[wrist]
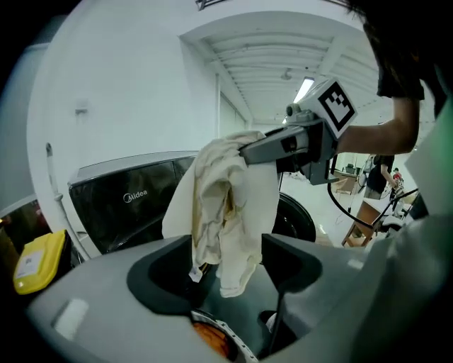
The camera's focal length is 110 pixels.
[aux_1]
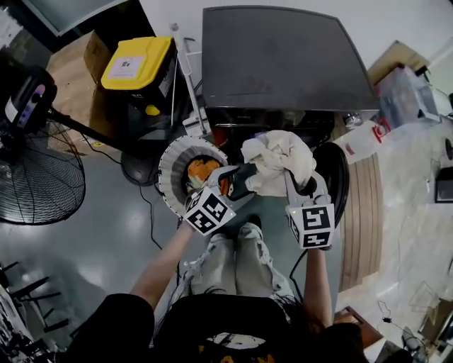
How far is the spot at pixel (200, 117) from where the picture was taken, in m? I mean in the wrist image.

1.40 m

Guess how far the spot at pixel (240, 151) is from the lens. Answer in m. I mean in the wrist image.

0.15 m

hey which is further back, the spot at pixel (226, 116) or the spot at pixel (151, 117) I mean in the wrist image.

the spot at pixel (226, 116)

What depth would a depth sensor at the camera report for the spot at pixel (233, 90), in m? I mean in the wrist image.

2.22 m

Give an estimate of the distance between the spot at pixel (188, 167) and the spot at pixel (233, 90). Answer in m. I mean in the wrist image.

3.04 m

